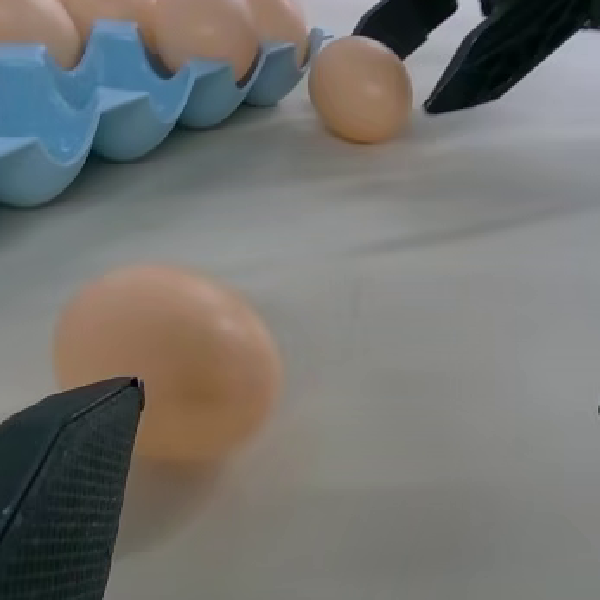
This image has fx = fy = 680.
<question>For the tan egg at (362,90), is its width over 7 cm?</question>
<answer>No.</answer>
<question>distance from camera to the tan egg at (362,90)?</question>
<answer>Close to 25.7 cm.</answer>
